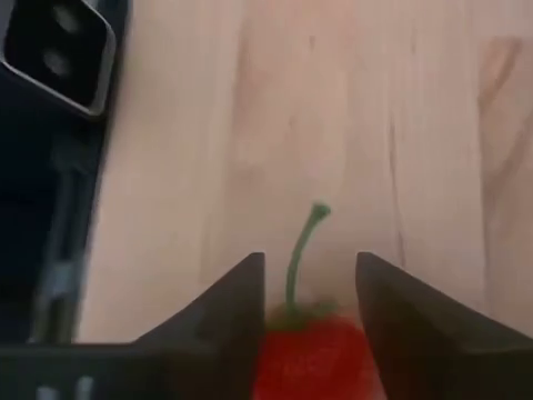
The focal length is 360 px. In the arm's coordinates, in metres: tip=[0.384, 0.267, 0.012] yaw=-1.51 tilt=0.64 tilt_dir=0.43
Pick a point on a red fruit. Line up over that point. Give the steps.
Red fruit: pixel (314, 367)
Where the gripper would land: (324, 267)
Gap right in the picture ≈ -0.002 m
Gap up in the picture ≈ -0.031 m
Picture right, in the arm's axes = (cos(yaw), sin(yaw)) = (cos(-1.51), sin(-1.51)) = (0.061, -0.998)
Picture up, in the arm's axes = (-sin(yaw), cos(yaw)) = (0.998, 0.061)
Move = gap right × picture right + gap up × picture up = -0.002 × (0.061, -0.998) + (-0.031) × (0.998, 0.061) = (-0.031, 0.000) m
New position = tip + move = (0.384, 0.267) + (-0.031, 0.000) = (0.353, 0.267) m
Length of the move = √((-0.031)² + 0.000²) = 0.031 m
Lined up before moving (within 0.02 m)? 0.031 ≥ 0.02, so no
